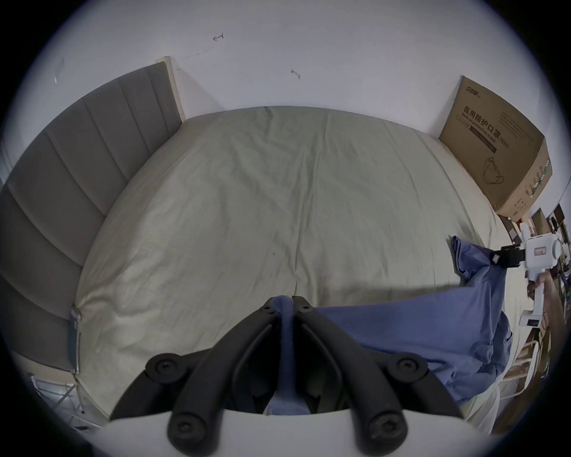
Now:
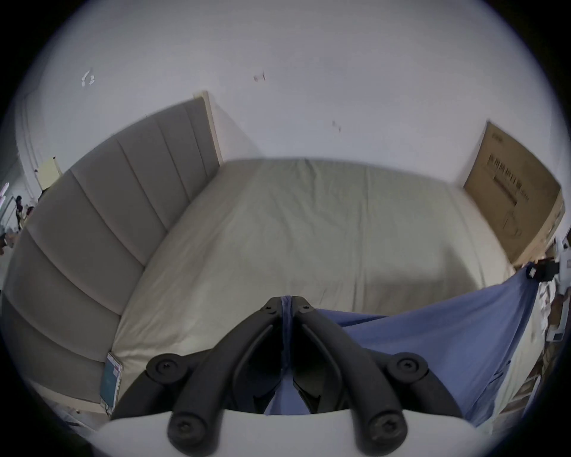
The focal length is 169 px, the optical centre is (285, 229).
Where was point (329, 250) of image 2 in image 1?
[277, 168]
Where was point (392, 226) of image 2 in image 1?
[350, 151]
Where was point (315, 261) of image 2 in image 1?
[261, 178]
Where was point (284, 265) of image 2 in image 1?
[228, 184]
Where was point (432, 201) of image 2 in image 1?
[400, 139]
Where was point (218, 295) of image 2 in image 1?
[162, 221]
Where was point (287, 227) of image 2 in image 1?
[236, 155]
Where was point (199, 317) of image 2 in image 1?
[144, 245]
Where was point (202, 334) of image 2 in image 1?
[143, 261]
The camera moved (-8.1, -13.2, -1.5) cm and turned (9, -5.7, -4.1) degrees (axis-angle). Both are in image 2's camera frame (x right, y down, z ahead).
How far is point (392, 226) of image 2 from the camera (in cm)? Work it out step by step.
In image 1: (350, 151)
Lens distortion: too large to triangulate
Depth ≈ 45.2 cm
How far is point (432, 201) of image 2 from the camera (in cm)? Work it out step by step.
In image 1: (400, 139)
Lens distortion: too large to triangulate
Depth ≈ 54.1 cm
